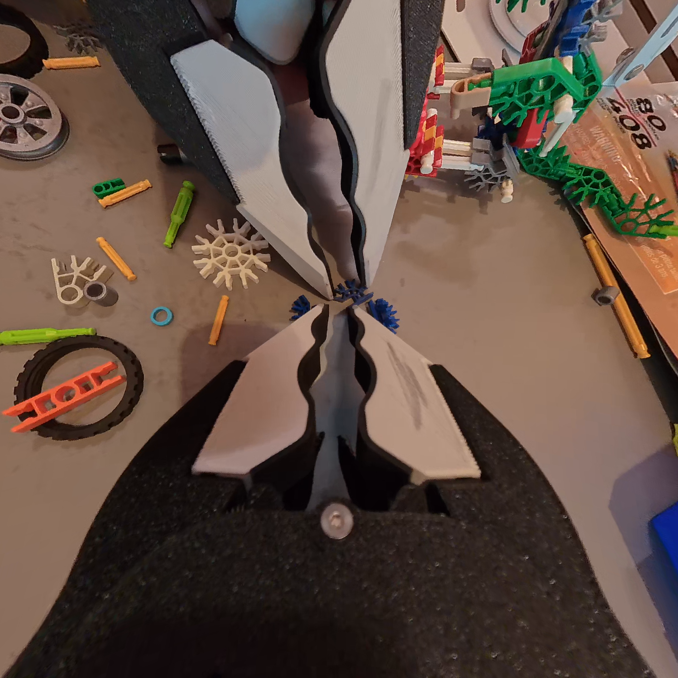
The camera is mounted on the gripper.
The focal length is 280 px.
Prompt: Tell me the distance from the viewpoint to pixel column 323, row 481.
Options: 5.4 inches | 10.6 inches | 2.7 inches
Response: 5.4 inches

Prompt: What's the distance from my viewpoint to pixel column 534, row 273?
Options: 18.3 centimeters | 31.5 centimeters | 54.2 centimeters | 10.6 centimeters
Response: 18.3 centimeters

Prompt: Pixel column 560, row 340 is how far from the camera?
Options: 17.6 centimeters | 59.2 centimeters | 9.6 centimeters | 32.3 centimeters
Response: 17.6 centimeters

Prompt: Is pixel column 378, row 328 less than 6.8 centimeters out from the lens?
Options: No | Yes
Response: No

